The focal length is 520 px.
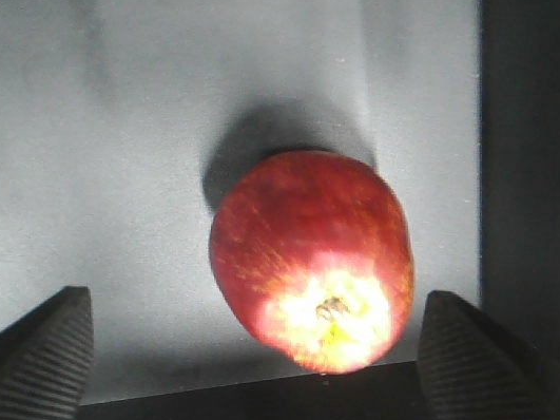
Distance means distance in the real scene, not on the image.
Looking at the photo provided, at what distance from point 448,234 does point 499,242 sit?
21mm

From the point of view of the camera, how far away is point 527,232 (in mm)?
210

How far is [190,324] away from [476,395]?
175 mm

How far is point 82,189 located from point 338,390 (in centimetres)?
15.0

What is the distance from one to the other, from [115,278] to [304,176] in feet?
0.377

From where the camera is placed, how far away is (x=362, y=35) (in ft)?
0.682

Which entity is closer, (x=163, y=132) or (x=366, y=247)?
(x=366, y=247)

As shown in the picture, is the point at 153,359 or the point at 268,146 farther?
the point at 153,359

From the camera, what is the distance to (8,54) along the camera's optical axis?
0.202m

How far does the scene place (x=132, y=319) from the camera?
25.1cm

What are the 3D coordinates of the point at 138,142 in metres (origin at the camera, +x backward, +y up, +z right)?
(-0.219, 0.028, -0.059)

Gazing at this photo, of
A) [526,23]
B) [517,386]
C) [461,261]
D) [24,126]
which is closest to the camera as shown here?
[517,386]

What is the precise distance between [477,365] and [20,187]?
19.6 cm

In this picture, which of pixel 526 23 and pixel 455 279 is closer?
pixel 526 23

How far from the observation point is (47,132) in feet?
0.704

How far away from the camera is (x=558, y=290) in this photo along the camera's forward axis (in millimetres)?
197

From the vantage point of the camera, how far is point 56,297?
108 millimetres

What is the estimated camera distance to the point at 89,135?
0.216m

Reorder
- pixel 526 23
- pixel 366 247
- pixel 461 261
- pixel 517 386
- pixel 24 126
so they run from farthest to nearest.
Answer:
pixel 461 261
pixel 24 126
pixel 526 23
pixel 366 247
pixel 517 386

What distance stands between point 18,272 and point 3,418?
175 mm

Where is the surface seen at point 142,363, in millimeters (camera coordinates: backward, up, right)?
(-260, -76, -67)

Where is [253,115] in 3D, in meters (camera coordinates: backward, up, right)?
(-0.217, 0.039, -0.011)

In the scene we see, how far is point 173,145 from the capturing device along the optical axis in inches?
8.65
